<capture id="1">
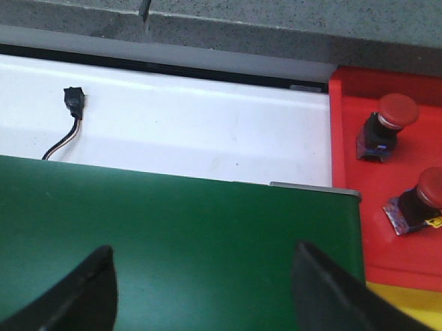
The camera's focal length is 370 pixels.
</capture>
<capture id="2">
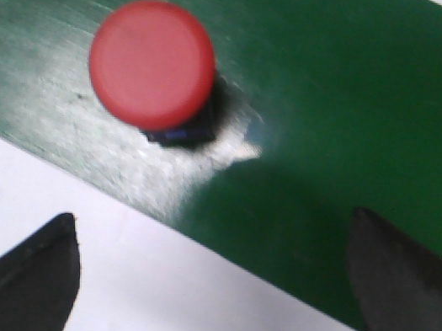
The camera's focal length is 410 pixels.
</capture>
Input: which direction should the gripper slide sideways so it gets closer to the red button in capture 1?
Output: right
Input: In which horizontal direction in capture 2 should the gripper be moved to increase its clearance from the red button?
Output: right
